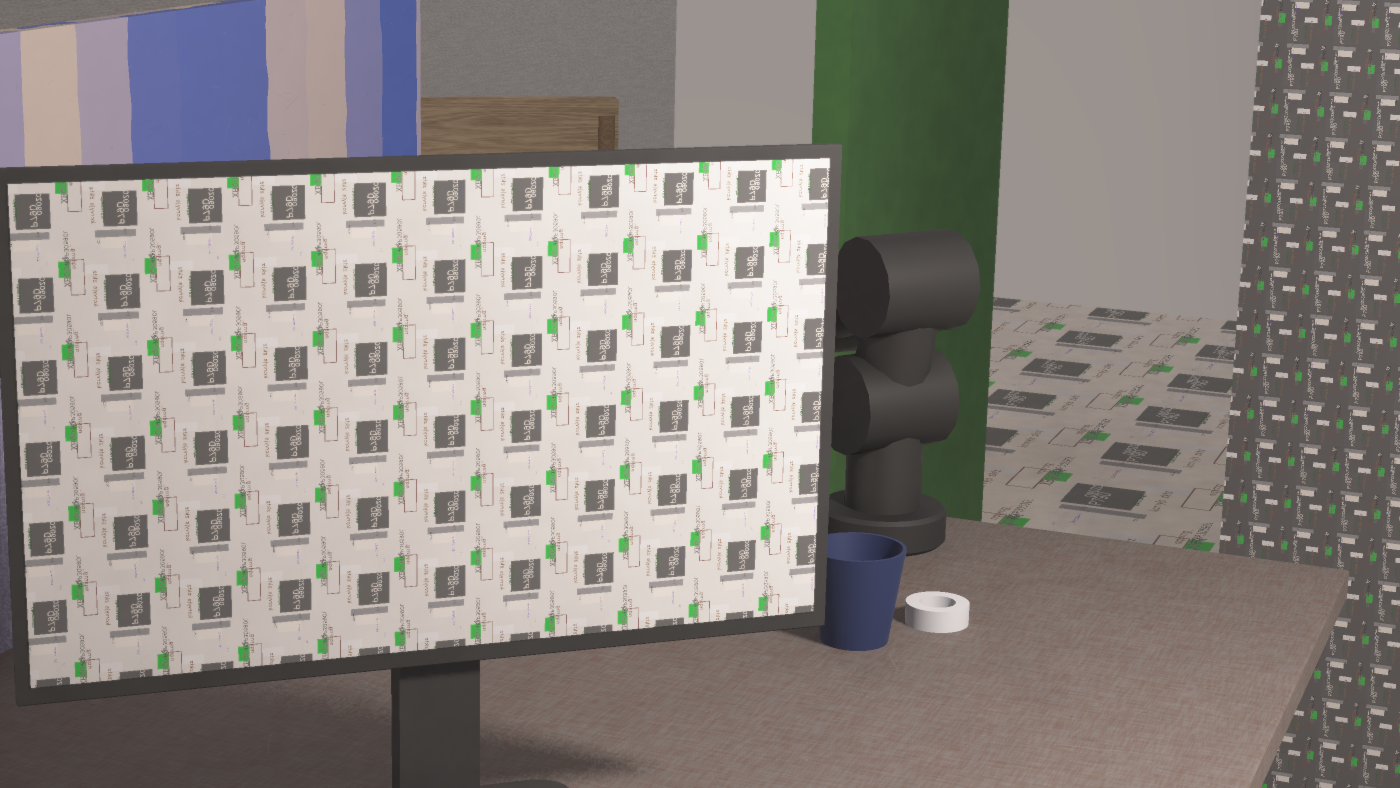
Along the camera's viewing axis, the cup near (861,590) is 2.05 meters out.
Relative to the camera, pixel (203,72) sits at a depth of 2.20 meters.
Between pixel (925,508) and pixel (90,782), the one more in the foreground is pixel (90,782).
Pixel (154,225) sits 1.49 meters from the camera.
